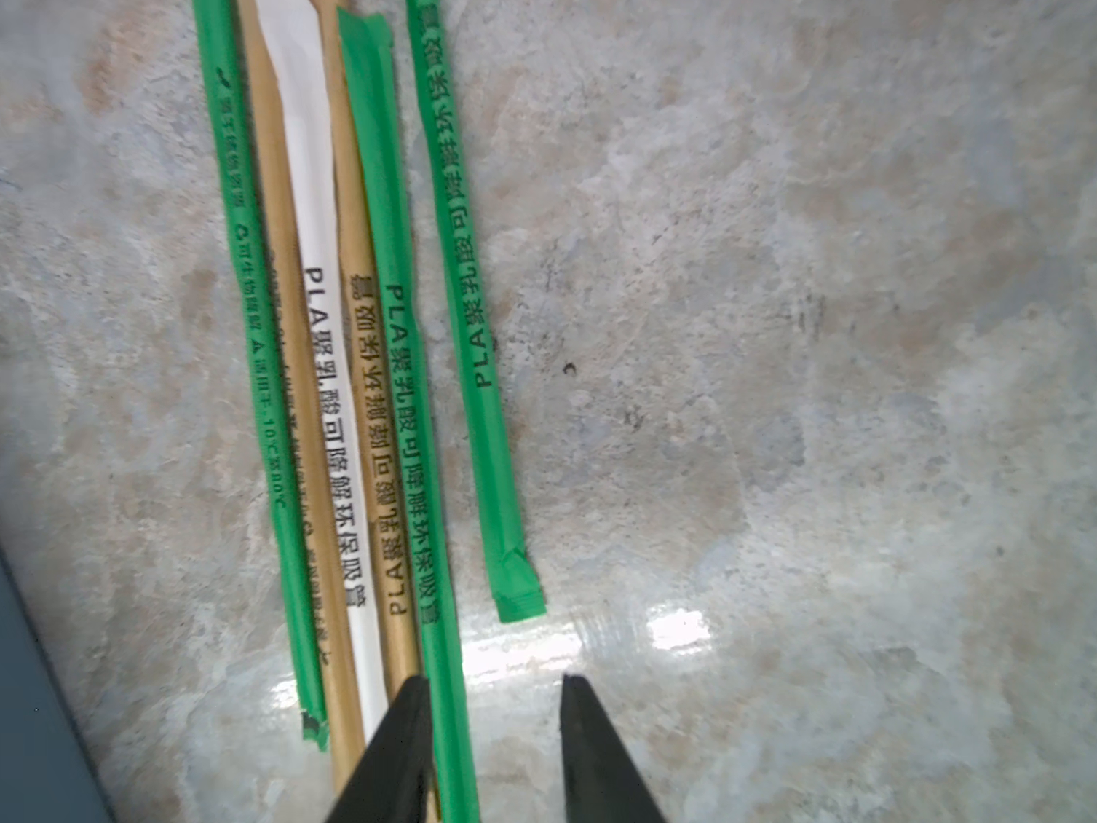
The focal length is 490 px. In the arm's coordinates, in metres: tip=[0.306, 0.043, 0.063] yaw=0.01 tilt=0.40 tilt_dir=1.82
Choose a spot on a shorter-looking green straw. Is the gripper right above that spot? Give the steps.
Shorter-looking green straw: pixel (480, 326)
Going straight down, the gripper lands at: (534, 595)
Offset right in the picture: about -0.015 m
Offset up in the picture: about 0.072 m
Picture right, in the arm's axes = (cos(yaw), sin(yaw)) = (cos(0.01), sin(0.01)) = (1.000, 0.010)
Picture up, in the arm's axes = (-sin(yaw), cos(yaw)) = (-0.010, 1.000)
Move = offset right * picture right + offset up * picture up = -0.015 * (1.000, 0.010) + 0.072 * (-0.010, 1.000) = (-0.016, 0.072) m
New position = tip + move = (0.306, 0.043) + (-0.016, 0.072) = (0.290, 0.115) m
Distance to move = sqrt((-0.016)^2 + 0.072^2) = 0.074 m
Lined up (within 0.02 m)? 0.074 >= 0.02, so no
